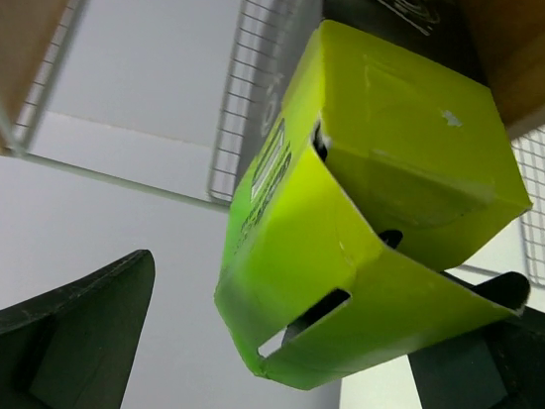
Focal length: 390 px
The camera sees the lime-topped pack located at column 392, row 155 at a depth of 3.1 inches.
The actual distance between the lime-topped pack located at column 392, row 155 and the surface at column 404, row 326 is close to 1.4 inches.
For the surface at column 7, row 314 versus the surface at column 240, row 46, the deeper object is the surface at column 240, row 46.
